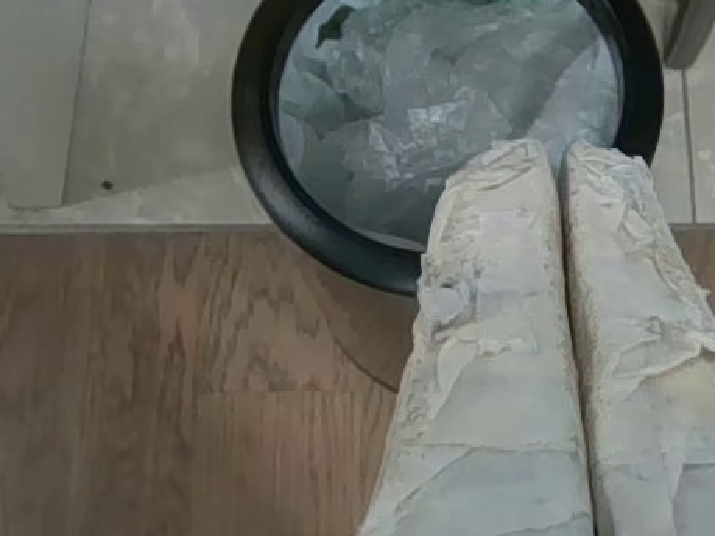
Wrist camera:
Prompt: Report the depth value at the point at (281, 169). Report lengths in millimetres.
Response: 481 mm.

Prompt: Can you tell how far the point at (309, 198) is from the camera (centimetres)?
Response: 48.1 cm.

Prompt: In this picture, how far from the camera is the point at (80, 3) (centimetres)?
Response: 86.3 cm.

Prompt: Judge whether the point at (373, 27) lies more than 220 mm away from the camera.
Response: Yes.

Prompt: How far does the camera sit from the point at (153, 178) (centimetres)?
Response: 84.2 cm.

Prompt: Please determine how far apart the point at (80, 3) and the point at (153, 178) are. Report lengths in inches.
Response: 6.4 in.

